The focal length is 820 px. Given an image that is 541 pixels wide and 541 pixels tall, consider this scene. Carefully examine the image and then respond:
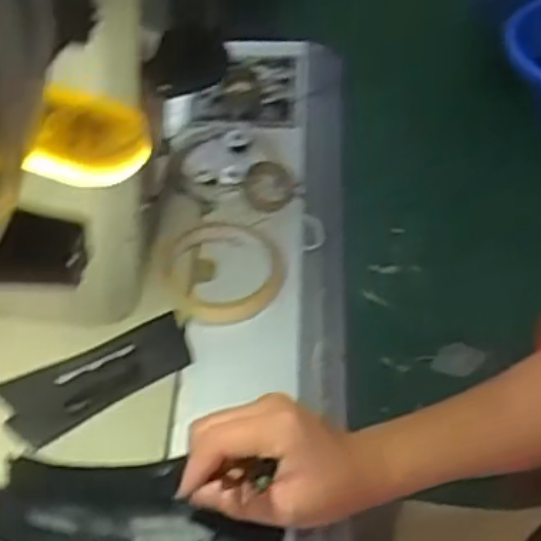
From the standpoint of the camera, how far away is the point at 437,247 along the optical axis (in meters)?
1.636

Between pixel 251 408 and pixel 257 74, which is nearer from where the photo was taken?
pixel 251 408

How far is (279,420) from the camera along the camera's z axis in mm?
437

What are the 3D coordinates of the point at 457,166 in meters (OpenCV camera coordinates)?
(0.370, -0.207, 1.644)

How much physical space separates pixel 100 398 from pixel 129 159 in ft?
0.956

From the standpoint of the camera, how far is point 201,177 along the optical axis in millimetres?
682

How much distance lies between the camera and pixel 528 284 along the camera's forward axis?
61.28 inches

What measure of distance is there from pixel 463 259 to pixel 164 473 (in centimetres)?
121.1

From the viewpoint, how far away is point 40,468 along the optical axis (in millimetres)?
472

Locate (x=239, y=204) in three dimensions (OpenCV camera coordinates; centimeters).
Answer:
(-2.6, -5.4, 66.5)

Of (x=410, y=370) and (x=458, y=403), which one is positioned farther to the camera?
(x=410, y=370)

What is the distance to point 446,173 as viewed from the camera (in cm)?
165.1

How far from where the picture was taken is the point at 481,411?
0.495 meters

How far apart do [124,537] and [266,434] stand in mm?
106

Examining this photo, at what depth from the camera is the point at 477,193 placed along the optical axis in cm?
161.1

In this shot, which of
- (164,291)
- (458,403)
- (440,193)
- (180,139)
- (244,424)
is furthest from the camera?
(440,193)

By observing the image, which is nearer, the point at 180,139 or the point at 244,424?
the point at 244,424

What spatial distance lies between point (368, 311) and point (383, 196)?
0.245 metres

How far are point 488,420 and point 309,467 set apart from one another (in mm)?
118

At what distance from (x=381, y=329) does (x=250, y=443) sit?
1.204m

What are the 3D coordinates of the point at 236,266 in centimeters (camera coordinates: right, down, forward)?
(-2.7, -0.3, 62.9)

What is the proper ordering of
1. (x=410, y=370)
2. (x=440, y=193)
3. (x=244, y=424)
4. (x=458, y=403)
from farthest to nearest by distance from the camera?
(x=440, y=193)
(x=410, y=370)
(x=458, y=403)
(x=244, y=424)

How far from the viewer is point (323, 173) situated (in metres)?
0.711
